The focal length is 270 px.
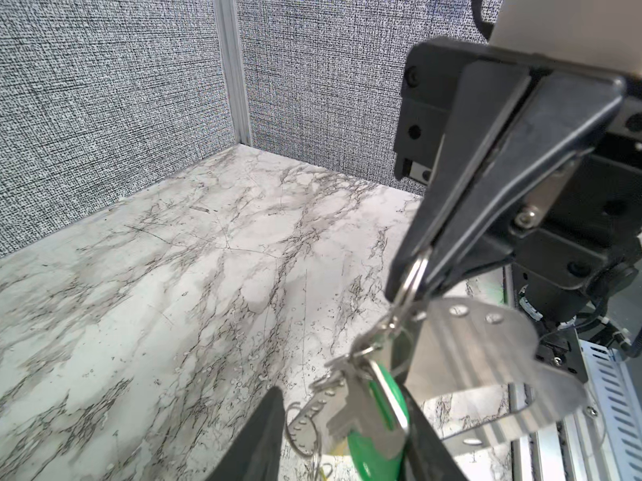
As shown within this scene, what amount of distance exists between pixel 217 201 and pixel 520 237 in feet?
1.82

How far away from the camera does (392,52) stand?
22.50 inches

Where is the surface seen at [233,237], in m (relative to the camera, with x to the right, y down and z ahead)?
(-0.152, -0.003, 0.482)

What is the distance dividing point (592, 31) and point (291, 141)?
757 mm

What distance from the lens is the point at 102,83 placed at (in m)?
0.52

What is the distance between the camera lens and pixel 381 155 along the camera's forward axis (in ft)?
2.28

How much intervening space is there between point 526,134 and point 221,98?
32.53 inches

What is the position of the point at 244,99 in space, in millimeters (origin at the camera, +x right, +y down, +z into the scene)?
(-215, -375, 787)

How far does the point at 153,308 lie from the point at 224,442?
196 mm

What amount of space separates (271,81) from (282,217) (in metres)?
0.41

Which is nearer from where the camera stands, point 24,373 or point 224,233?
point 24,373

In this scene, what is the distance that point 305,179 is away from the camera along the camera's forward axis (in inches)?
25.81

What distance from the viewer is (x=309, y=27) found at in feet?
2.04

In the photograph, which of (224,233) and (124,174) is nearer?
(224,233)

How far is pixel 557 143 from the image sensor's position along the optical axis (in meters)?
0.07

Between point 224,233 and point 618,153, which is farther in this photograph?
point 224,233

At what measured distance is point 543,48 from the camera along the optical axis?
9.9 cm

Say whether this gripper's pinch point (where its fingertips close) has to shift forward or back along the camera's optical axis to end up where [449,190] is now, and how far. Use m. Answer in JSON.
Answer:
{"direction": "back", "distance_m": 0.021}

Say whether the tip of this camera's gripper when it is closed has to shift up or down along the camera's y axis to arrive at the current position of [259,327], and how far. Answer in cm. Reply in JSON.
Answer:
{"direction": "down", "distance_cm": 5.3}

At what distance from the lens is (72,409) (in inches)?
10.89

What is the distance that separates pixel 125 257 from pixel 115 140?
26.5 cm

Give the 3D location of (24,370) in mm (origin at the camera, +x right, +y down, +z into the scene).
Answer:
(-318, 131, 305)

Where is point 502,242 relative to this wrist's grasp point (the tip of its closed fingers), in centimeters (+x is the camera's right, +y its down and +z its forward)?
(6.8, -5.2, 1.1)

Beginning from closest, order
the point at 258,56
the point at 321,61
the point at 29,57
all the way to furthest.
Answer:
the point at 29,57
the point at 321,61
the point at 258,56

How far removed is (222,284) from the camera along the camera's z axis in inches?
15.82

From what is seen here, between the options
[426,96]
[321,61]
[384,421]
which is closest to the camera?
[384,421]

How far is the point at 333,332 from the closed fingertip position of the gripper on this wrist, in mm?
261
